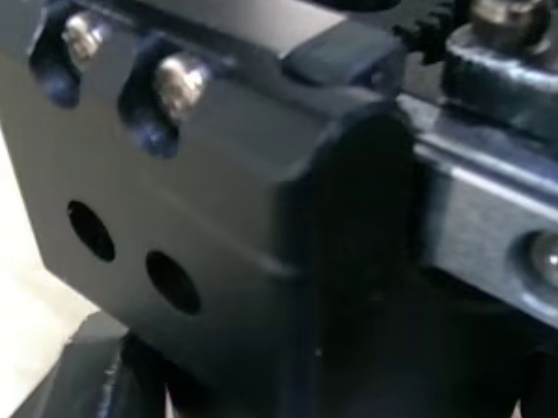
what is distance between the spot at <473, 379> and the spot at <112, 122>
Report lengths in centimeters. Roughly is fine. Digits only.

4

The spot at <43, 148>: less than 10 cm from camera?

Yes

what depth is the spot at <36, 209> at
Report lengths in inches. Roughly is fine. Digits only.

3

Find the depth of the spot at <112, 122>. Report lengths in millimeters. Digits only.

58

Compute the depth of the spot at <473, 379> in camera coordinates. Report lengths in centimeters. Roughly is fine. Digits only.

7

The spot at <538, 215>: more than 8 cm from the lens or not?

No

